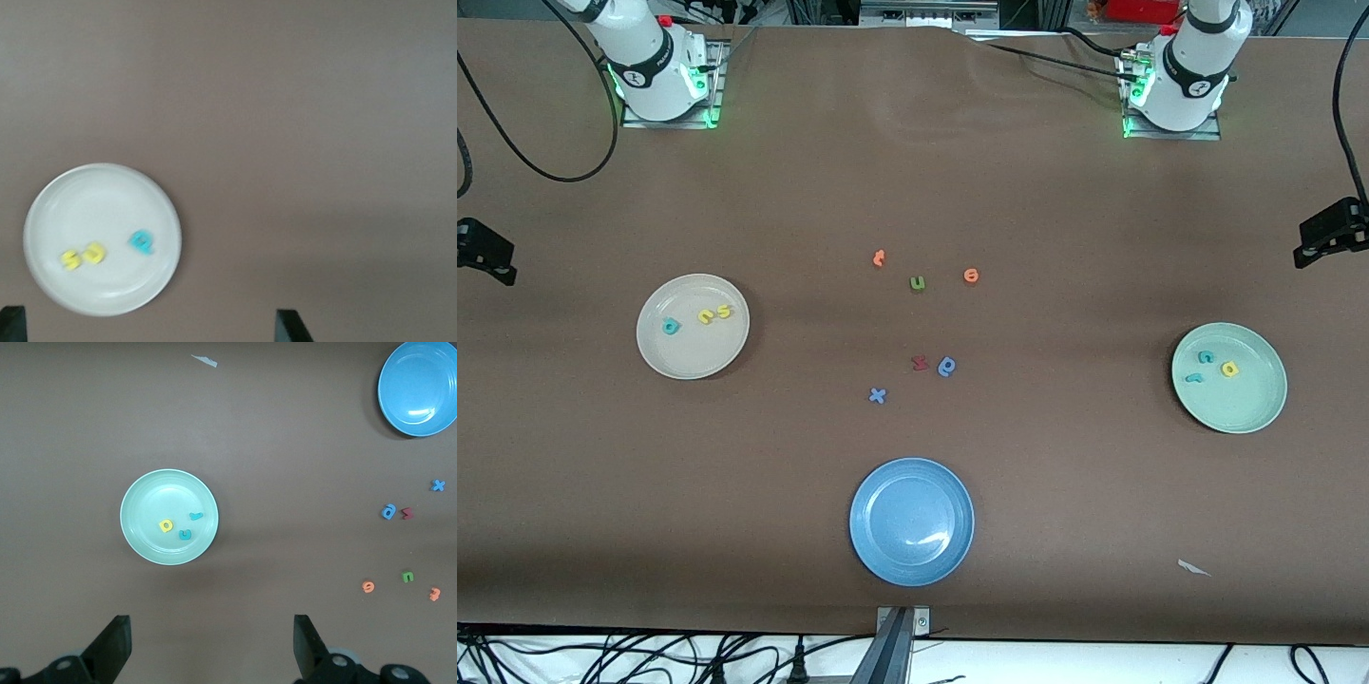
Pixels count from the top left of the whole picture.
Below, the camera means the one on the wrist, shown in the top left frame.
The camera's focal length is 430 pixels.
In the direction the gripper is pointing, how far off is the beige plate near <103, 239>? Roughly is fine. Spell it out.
fifteen inches
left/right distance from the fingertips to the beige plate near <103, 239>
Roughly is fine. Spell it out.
left four inches
